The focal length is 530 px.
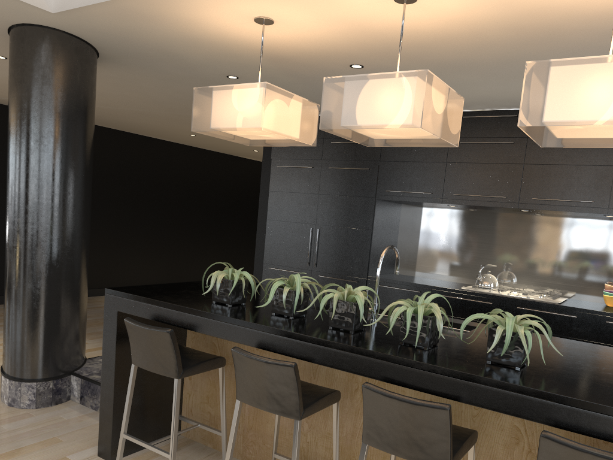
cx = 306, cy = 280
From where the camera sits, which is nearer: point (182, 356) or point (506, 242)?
point (182, 356)

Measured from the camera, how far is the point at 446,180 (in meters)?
5.15

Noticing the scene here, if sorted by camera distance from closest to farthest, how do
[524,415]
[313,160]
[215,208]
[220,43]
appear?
[524,415] → [220,43] → [313,160] → [215,208]

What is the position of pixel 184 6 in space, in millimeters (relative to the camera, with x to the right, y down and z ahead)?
(-702, -1578, 3047)

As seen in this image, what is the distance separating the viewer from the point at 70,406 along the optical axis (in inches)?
159

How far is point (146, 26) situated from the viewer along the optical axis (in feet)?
11.3

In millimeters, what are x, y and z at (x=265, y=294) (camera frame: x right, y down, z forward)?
(-224, 75, 2892)

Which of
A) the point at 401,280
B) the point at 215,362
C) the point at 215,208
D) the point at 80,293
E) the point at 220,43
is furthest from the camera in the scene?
the point at 215,208

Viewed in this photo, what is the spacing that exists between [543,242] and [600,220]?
538mm

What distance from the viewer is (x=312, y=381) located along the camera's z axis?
10.2ft

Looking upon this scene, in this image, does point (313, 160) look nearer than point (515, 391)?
No

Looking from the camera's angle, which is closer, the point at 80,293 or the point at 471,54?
the point at 471,54

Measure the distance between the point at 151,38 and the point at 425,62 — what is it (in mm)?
1920

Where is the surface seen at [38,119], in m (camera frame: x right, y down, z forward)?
(-1.88, -1.13, 3.70)

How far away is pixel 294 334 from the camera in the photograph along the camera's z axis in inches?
96.1

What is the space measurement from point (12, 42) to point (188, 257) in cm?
675

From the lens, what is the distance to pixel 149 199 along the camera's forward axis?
9.35 meters

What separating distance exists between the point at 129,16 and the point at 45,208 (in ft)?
4.78

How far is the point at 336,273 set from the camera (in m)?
5.89

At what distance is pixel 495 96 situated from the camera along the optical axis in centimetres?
440

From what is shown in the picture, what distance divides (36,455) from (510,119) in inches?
181

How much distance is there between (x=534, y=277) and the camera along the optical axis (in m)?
5.41

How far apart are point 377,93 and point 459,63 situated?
149cm
